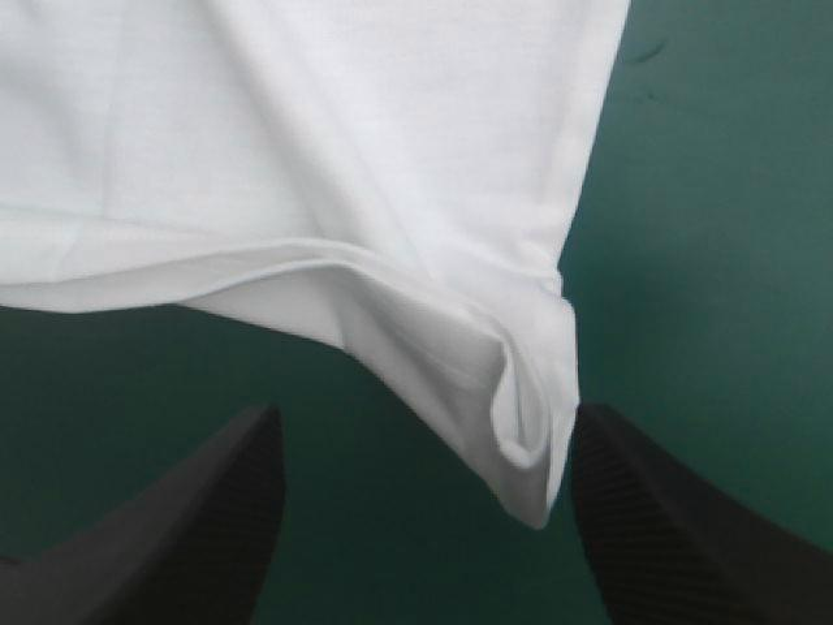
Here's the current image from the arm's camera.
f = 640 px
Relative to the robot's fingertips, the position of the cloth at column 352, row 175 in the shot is higher.
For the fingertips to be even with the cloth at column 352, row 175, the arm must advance 6.5 cm.
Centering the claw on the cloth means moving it 1.8 cm left and 4.0 cm up.
